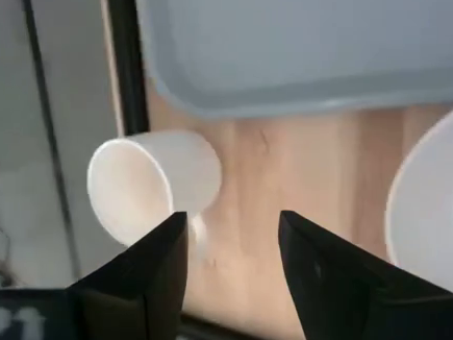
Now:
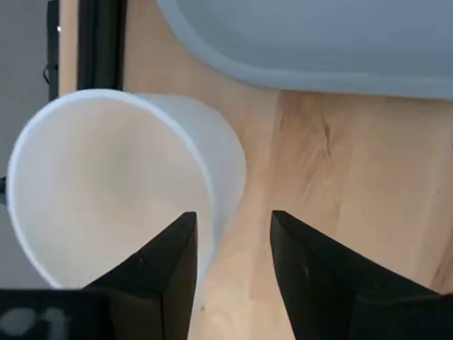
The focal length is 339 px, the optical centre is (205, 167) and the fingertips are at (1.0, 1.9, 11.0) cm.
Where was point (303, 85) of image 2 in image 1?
[243, 115]
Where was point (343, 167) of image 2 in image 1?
[278, 161]
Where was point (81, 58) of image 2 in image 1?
[123, 116]
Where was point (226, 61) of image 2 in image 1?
[193, 109]
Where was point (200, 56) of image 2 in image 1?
[180, 109]
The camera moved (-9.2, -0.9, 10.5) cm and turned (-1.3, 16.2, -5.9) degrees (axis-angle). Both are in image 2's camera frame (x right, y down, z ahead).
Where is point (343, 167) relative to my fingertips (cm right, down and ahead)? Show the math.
In image 1: (278, 161)
Lens distortion: small
Corrected for the turn = (278, 161) rotated by (1.3, -16.2, 5.9) degrees = (182, 156)
Parallax in x = 182 - 343 = -161 px
Pixels from centre = 182 - 205 = -23 px
Depth = (focal length * move right - pixels from centre * move ahead) / parallax = (339 * (-9.2) - (-23) * 10.5) / (-161) = (-3118.8 - (-241.5)) / (-161) = -2877.3 / (-161) = 17.9 cm
Right of the camera = (x - centre x) * depth / focal length = (343 - 205) * 17.9 / 339 = 7.3 cm
Down from the camera = (y - centre y) * depth / focal length = (167 - 167) * 17.9 / 339 = 0.0 cm
Offset = (right, down, depth) - fingertips = (7.3, 0.0, 17.9) - (1.0, 1.9, 11.0) = (6.3, -1.9, 6.9) cm
Between the fingers? no
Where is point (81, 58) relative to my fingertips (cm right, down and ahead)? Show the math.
In image 1: (123, 116)
Lens distortion: small
Corrected for the turn = (123, 116) rotated by (1.3, -16.2, 5.9) degrees = (18, 87)
Parallax in x = 18 - 81 = -63 px
Pixels from centre = 18 - 205 = -187 px
Depth = (focal length * move right - pixels from centre * move ahead) / parallax = (339 * (-9.2) - (-187) * 10.5) / (-63) = (-3118.8 - (-1963.5)) / (-63) = -1155.3 / (-63) = 18.3 cm
Right of the camera = (x - centre x) * depth / focal length = (81 - 205) * 18.3 / 339 = -6.7 cm
Down from the camera = (y - centre y) * depth / focal length = (58 - 167) * 18.3 / 339 = -5.9 cm
Offset = (right, down, depth) - fingertips = (-6.7, -5.9, 18.3) - (1.0, 1.9, 11.0) = (-7.7, -7.8, 7.3) cm
Between the fingers? no
